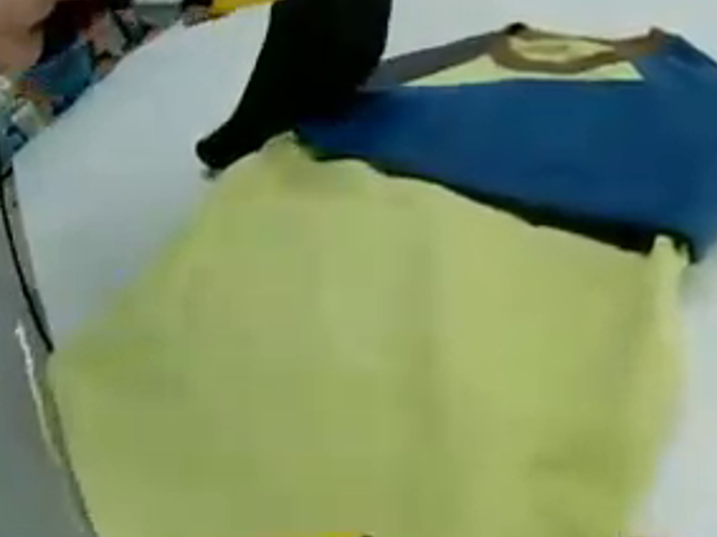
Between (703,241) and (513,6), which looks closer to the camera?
(703,241)

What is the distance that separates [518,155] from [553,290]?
94 millimetres

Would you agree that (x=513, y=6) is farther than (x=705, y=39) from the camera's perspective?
Yes

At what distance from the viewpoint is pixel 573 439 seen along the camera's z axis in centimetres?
15.2

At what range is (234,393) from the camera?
23.8 cm

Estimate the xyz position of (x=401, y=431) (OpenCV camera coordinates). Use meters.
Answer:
(0.014, 0.058, 0.185)

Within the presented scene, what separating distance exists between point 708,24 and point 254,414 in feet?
1.286

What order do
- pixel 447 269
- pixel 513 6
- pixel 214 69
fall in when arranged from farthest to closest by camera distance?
pixel 214 69 → pixel 513 6 → pixel 447 269

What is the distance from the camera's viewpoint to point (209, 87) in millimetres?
673

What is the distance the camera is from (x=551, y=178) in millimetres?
236

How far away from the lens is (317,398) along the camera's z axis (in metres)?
0.214

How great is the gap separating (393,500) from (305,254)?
6.00 inches

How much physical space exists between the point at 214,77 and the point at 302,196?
0.472m

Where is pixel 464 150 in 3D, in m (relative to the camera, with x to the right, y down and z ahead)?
(0.057, -0.065, 0.285)

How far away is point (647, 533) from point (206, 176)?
16.29 inches

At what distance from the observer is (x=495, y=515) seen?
0.148 metres

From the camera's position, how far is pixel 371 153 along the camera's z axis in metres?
0.324

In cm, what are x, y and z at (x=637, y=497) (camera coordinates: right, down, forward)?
(7.9, 6.8, 13.1)

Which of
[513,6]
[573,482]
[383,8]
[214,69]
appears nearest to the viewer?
[573,482]

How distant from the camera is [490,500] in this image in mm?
152

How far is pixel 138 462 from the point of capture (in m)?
0.237

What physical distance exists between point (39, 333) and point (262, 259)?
0.805ft

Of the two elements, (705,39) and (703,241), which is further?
(705,39)
